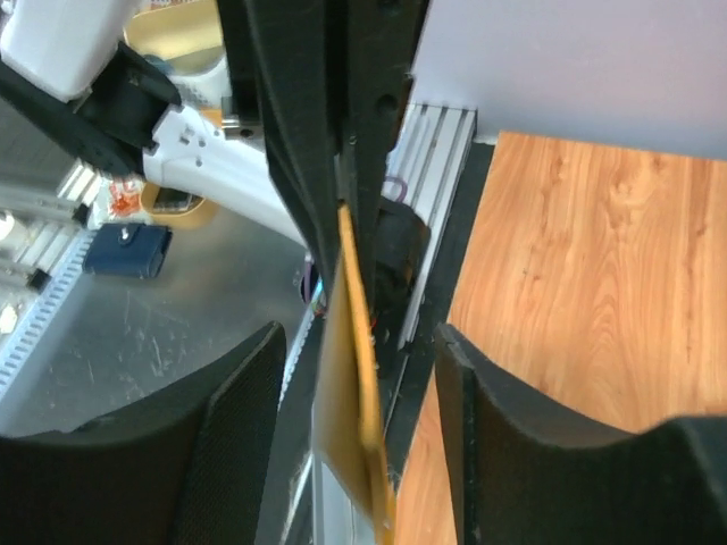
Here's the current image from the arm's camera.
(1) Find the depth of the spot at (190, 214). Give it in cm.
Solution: 66 centimeters
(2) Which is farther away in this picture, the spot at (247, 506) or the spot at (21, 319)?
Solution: the spot at (21, 319)
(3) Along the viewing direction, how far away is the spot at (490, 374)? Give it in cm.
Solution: 10 centimeters
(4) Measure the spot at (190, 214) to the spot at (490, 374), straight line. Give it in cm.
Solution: 62 centimeters
